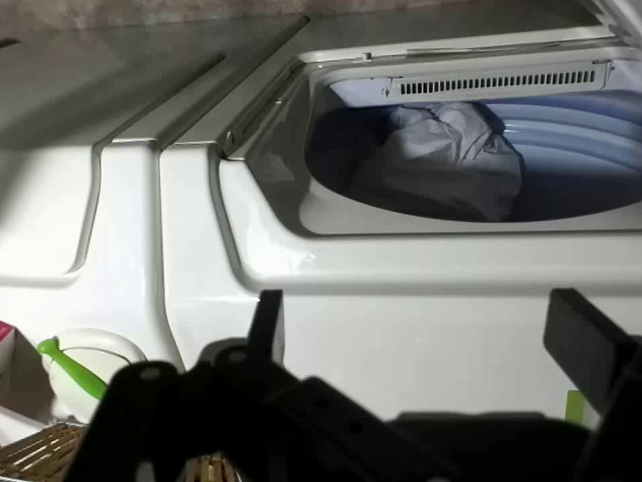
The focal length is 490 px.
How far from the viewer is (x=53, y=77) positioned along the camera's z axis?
770 mm

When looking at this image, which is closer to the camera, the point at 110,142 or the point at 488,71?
the point at 110,142

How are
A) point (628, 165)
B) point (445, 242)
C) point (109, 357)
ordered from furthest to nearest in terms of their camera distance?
point (628, 165)
point (109, 357)
point (445, 242)

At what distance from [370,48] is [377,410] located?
1.700 ft

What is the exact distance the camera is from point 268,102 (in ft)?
2.123

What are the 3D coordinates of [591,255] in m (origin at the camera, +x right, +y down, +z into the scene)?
(0.234, 0.013, 0.422)

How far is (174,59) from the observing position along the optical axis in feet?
2.660

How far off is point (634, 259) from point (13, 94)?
79.4cm

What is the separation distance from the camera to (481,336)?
0.447 meters

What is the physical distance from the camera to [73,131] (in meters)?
0.533

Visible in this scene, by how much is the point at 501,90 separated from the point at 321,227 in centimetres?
43.5

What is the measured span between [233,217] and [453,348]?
0.813 feet

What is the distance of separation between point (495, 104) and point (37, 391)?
0.854 m

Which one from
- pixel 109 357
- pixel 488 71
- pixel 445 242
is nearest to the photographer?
pixel 445 242

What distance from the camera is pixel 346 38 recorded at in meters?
0.814

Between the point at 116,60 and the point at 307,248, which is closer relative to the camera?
the point at 307,248

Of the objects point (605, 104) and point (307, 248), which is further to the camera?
point (605, 104)

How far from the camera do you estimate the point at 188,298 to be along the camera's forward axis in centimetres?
49.4

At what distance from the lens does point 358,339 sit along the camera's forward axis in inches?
18.72

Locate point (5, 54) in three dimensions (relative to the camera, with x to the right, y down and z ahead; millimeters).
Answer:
(-633, -374, 996)

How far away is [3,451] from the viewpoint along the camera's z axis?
1.773 ft

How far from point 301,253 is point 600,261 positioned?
26.4cm

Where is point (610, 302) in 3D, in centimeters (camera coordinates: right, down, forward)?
(24.8, 5.3, 41.8)
